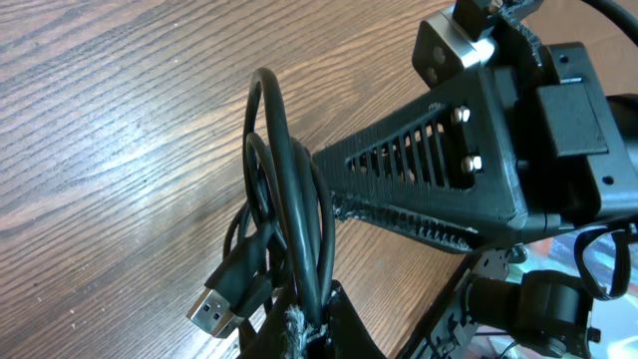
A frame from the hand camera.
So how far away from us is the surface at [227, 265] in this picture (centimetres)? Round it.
14 cm
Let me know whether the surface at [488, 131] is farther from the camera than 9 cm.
yes
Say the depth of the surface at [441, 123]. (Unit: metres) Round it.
0.13 m
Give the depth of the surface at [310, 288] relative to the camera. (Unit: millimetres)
78 mm
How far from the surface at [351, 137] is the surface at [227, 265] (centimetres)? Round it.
8 cm
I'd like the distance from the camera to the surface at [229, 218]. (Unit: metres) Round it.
0.31 m
